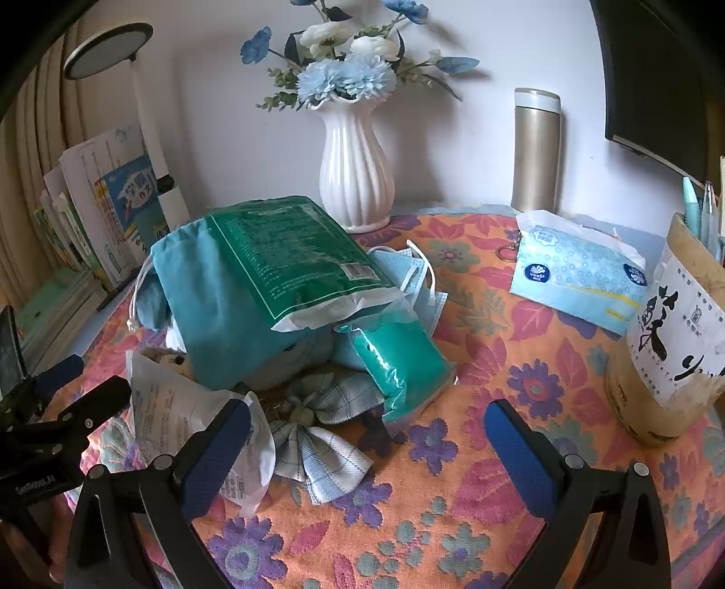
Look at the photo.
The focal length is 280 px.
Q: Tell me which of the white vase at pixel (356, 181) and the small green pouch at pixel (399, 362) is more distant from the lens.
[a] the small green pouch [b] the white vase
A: [b]
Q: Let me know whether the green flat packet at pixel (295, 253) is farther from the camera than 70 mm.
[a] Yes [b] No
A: [a]
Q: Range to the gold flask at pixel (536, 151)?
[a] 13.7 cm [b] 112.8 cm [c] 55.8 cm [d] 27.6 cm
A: [d]
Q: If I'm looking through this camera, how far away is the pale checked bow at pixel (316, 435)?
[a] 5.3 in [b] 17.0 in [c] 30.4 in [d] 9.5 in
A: [a]
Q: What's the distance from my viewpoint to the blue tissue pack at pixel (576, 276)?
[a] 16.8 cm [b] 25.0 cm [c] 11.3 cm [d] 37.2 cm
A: [a]
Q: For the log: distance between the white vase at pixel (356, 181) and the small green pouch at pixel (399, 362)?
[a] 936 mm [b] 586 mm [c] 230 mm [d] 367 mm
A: [c]
